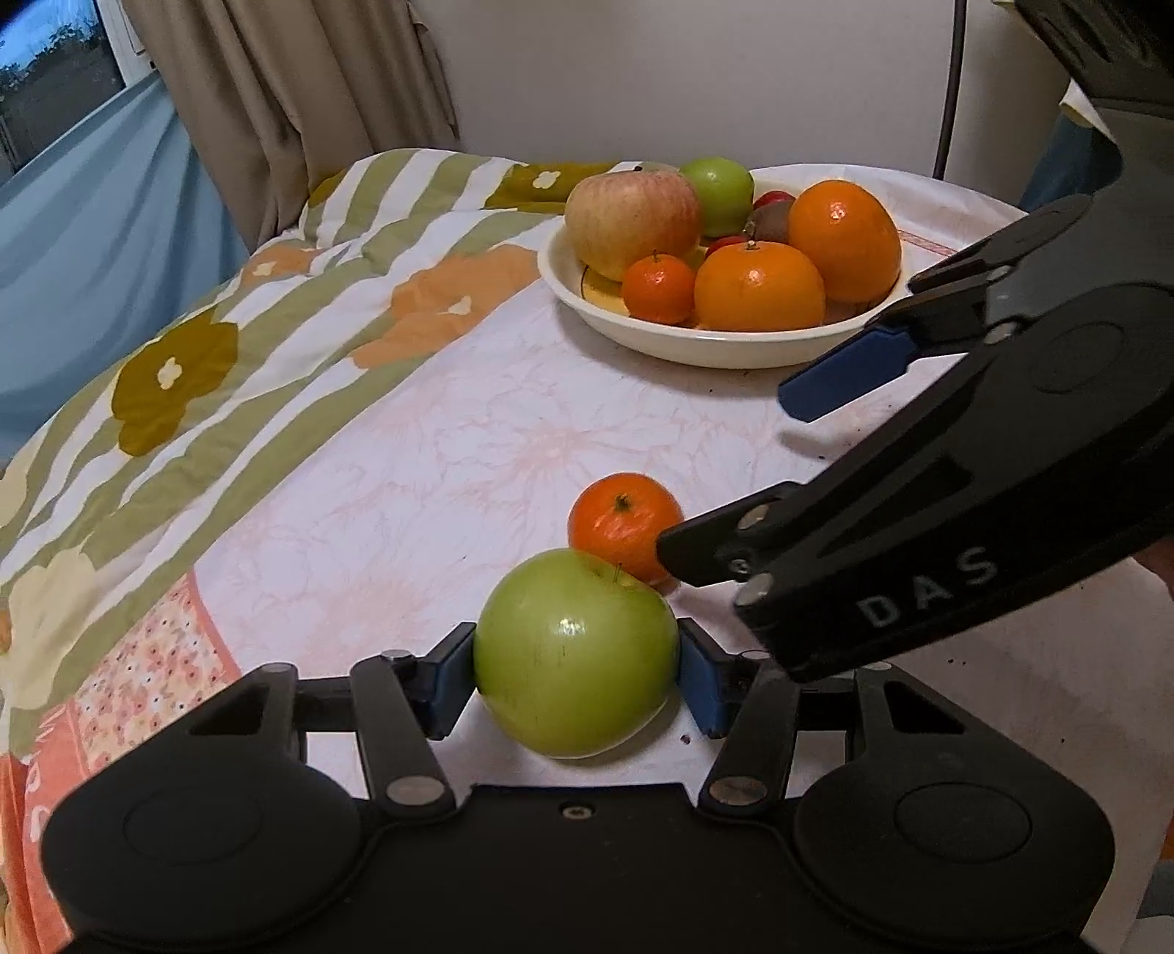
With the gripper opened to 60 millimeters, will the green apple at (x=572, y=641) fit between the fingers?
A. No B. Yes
B. Yes
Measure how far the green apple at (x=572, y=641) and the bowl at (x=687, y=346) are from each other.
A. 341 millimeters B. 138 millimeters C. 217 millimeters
B. 138 millimeters
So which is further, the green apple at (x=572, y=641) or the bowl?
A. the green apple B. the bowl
B. the bowl
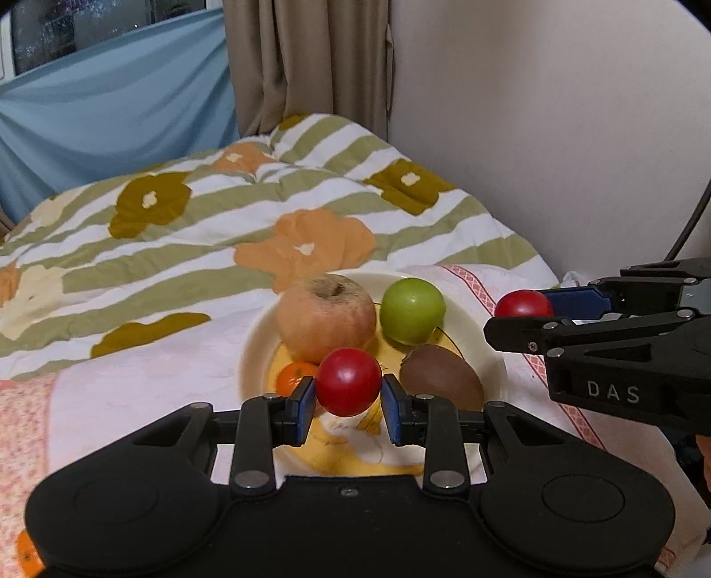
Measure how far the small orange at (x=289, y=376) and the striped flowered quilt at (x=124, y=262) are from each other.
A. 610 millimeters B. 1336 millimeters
A. 610 millimeters
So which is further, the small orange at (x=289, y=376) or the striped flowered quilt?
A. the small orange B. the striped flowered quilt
B. the striped flowered quilt
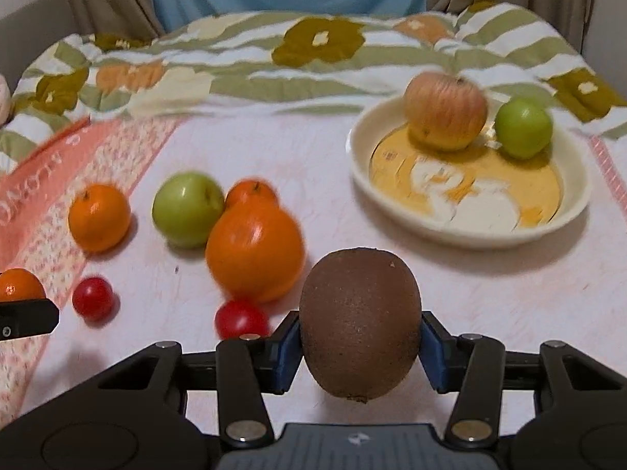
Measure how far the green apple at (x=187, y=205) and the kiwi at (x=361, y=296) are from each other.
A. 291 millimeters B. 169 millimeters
B. 169 millimeters
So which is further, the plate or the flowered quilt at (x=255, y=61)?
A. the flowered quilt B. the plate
A. the flowered quilt
